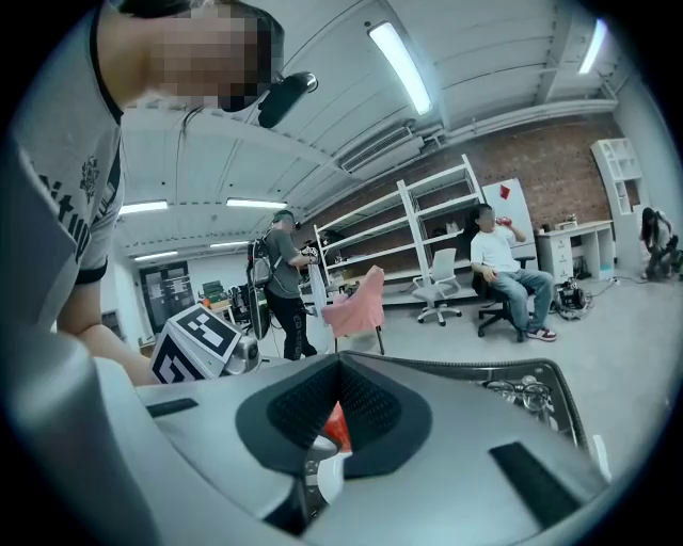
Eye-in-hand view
> Distance, the spot at pixel x=205, y=204 to the spot at pixel x=349, y=261? In meters, please.
2.79 meters
> Is it more than 1.7 meters from the camera to the spot at pixel x=487, y=291? Yes or no?
no
> Checking: how far is the spot at pixel x=208, y=266 from the spot at pixel x=487, y=291? In meters, please.
6.23 meters
> I need to know which is nearer the camera, the spot at pixel x=221, y=269 or the spot at pixel x=205, y=204.
the spot at pixel x=205, y=204
